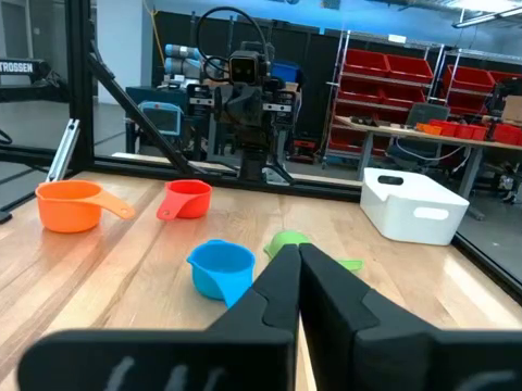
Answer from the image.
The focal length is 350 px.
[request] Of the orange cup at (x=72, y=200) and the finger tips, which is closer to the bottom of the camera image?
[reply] The finger tips are nearer the bottom of the camera image than the orange cup at (x=72, y=200).
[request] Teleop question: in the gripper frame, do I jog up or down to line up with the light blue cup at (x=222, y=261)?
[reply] Move the gripper down.
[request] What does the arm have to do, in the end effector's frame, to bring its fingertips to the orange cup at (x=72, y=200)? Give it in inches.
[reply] It's 10.1 in to the left, 4.2 in down and 13.0 in forward.
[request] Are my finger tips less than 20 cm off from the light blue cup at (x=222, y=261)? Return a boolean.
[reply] false
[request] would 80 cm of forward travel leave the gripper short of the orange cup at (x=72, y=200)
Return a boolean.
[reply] false
